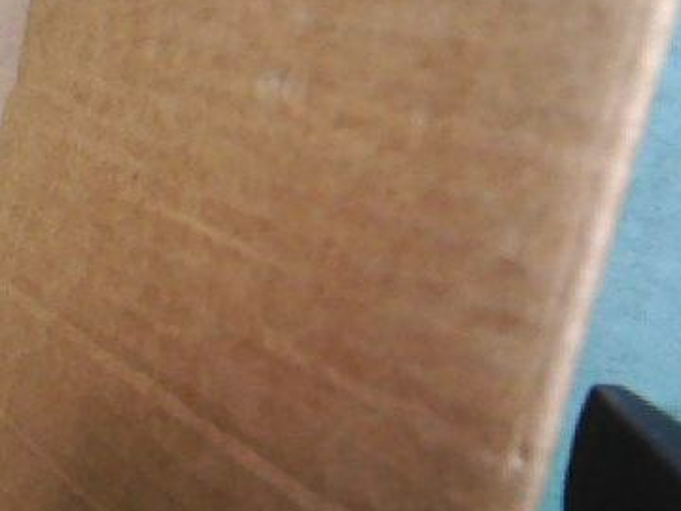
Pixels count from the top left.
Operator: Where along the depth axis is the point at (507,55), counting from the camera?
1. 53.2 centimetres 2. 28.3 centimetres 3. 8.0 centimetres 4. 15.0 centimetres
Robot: 3
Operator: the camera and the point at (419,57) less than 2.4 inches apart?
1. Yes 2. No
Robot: 2
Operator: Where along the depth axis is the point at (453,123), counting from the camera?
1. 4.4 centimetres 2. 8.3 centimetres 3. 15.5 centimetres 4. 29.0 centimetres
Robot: 2
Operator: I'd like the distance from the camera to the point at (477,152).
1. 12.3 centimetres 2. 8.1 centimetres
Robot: 2
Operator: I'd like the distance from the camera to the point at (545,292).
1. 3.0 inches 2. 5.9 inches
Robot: 1
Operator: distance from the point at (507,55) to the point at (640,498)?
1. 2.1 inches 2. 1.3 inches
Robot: 1
